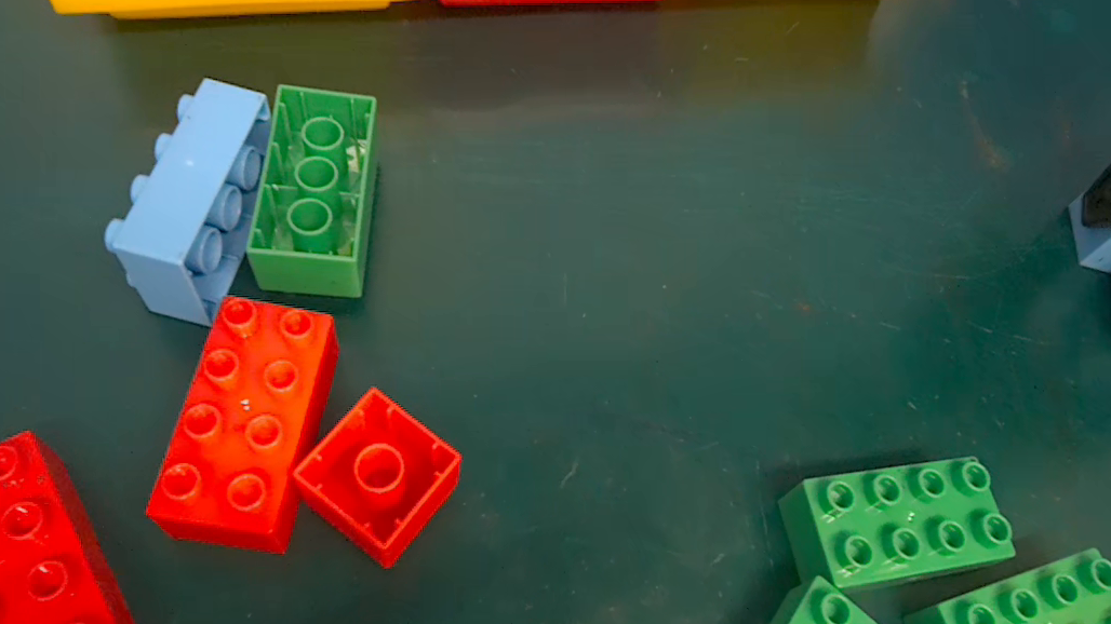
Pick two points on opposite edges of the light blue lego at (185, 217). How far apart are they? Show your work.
True span ≈ 6.8 cm
Edge pixels: (147, 305), (242, 88)
Span in the image = sqrt((242 - 147)^2 + (305 - 88)^2) = 237 px
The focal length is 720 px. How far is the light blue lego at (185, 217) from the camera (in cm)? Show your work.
Distance = focal length * true span / span in the image = 720 * 6.8 / 237 = 20.7 cm
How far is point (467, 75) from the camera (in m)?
0.285
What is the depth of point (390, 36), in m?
0.285
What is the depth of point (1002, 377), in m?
0.275
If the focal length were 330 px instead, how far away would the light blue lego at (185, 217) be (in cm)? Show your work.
Distance = focal length * true span / span in the image = 330 * 6.8 / 237 = 9.5 cm
